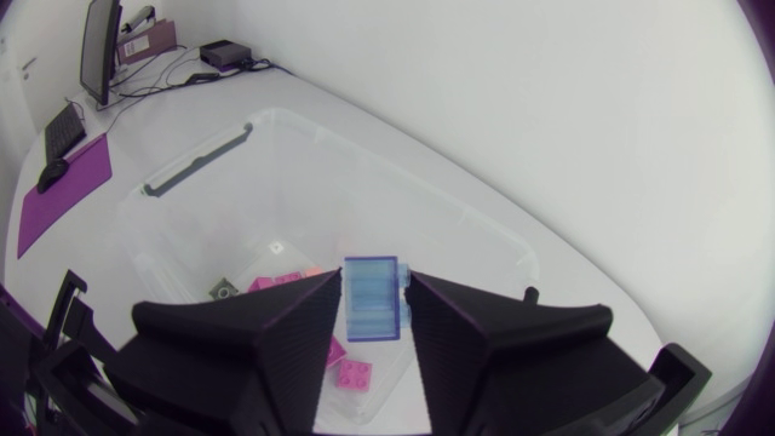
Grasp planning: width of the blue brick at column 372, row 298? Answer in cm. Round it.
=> The span of the blue brick at column 372, row 298 from edge to edge is 2 centimetres.
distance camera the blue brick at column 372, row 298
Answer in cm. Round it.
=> Along the camera's viewing axis, the blue brick at column 372, row 298 is 10 centimetres out.
